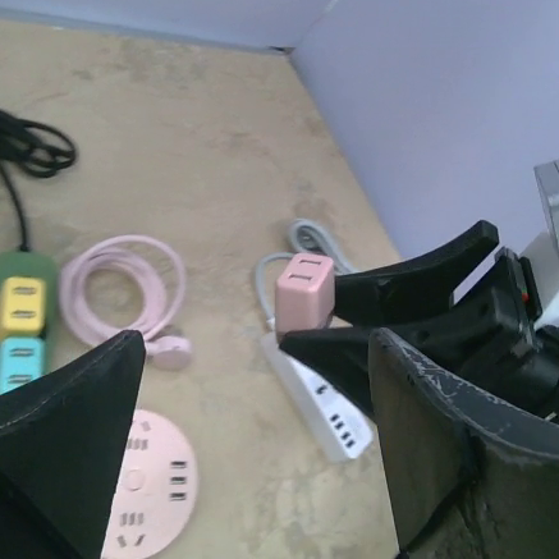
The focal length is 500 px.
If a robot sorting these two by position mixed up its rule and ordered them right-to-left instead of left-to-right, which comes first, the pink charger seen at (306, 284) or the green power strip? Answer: the pink charger
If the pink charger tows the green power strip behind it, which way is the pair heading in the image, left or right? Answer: right
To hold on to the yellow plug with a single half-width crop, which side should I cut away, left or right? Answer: right
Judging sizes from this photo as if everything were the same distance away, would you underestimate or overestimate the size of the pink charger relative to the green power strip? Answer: overestimate
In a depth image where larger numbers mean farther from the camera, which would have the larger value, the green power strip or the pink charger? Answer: the green power strip
